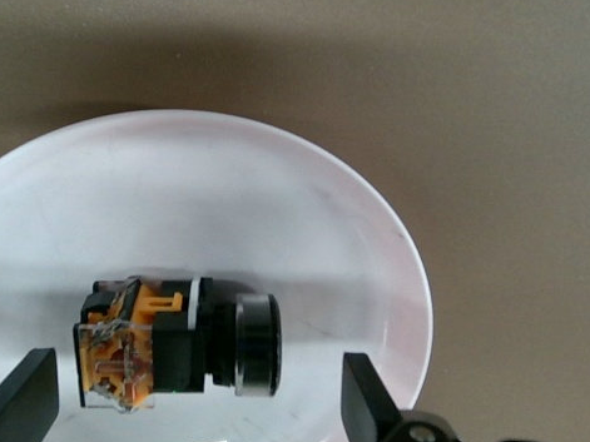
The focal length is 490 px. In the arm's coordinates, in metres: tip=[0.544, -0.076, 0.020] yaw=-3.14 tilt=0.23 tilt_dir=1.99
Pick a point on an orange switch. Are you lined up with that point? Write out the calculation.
Orange switch: at (177, 339)
Spot straight below the gripper: (204, 363)
Error right in the picture ≈ -0.009 m
Error up in the picture ≈ 0.015 m
Picture right, in the arm's axes = (cos(yaw), sin(yaw)) = (cos(-3.14), sin(-3.14)) = (-1.000, -0.002)
Picture up, in the arm's axes = (-sin(yaw), cos(yaw)) = (0.002, -1.000)
Move = error right × picture right + error up × picture up = -0.009 × (-1.000, -0.002) + 0.015 × (0.002, -1.000) = (0.009, -0.015) m
Goal = tip + move = (0.544, -0.076) + (0.009, -0.015) = (0.553, -0.091) m
Length of the move = √(0.009² + (-0.015)²) = 0.017 m
Lined up (within 0.02 m)? 0.017 < 0.02, so yes
